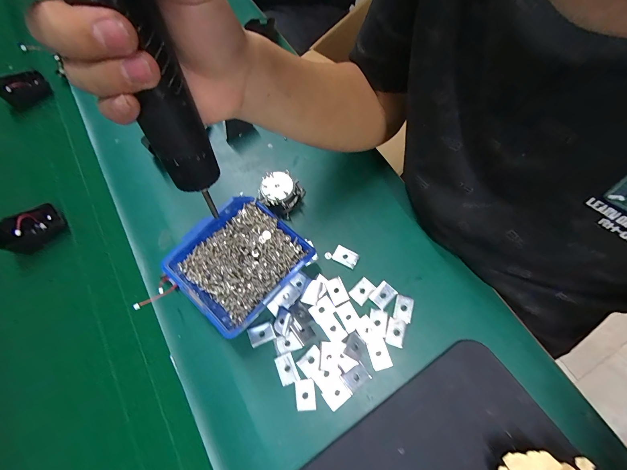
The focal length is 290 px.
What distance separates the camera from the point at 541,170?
0.203m

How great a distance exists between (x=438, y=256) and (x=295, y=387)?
0.218 meters

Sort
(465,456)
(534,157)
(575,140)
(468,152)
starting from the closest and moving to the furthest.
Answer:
(575,140)
(534,157)
(468,152)
(465,456)

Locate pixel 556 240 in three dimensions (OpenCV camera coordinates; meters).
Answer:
(0.176, 0.004, 0.213)

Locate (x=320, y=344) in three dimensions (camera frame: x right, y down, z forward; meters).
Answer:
(0.008, 0.118, 0.316)

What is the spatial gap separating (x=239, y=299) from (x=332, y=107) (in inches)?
8.42

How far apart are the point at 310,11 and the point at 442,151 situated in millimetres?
652

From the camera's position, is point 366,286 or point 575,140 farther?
point 366,286

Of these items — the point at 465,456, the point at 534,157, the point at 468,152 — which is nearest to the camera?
the point at 534,157

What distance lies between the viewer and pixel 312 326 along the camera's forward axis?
32.2cm

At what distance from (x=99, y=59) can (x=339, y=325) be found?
0.289 metres

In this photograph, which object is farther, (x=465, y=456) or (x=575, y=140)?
(x=465, y=456)

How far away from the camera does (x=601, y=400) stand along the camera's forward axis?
0.966 meters

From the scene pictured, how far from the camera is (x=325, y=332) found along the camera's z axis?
321 millimetres

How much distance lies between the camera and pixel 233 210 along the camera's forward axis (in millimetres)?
337

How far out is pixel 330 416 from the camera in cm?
29.2

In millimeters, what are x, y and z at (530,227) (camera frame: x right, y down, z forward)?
(167, -5, 227)

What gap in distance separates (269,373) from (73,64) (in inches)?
11.56

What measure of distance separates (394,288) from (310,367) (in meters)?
0.127

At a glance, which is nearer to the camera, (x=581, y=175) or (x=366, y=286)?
(x=581, y=175)

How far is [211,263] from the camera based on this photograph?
0.317 m

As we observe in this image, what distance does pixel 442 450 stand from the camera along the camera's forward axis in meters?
0.278

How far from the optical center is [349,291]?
1.102 ft
